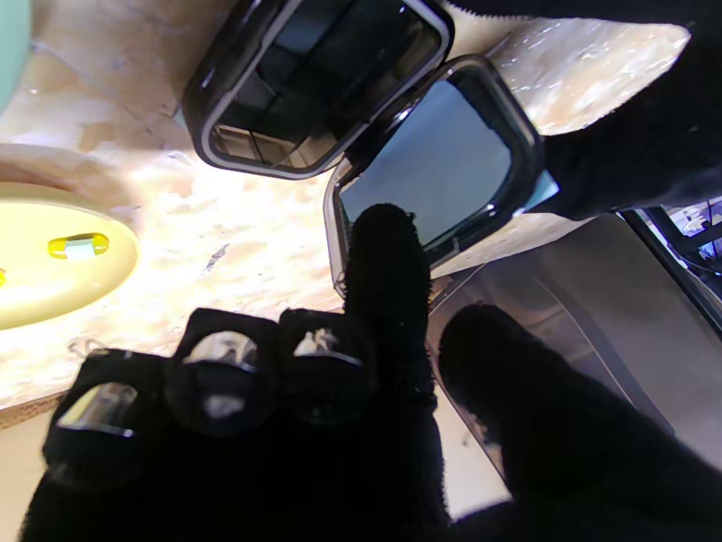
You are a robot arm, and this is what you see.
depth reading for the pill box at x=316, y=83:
0.126 m
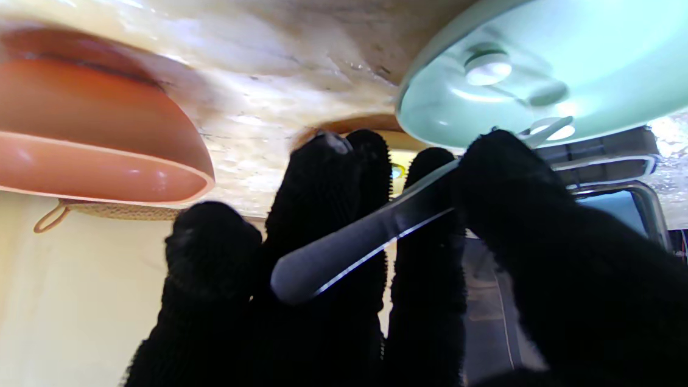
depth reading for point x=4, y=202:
0.320 m
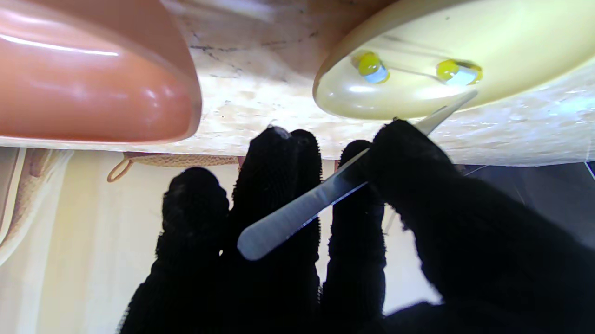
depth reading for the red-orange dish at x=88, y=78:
0.097 m
